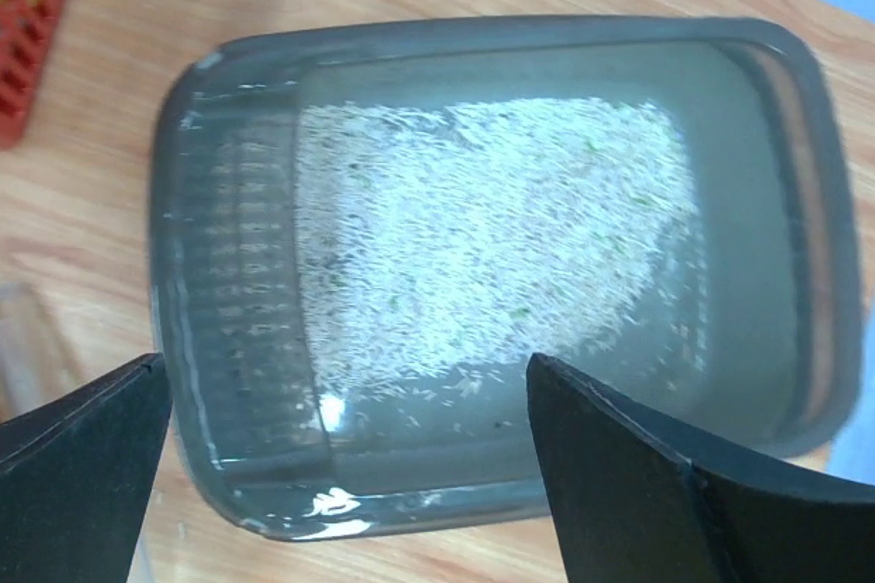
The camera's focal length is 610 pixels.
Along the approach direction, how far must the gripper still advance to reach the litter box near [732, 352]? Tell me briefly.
The litter box: 13.4 centimetres.
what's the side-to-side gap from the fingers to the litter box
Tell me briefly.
24.4 centimetres to the right or so.
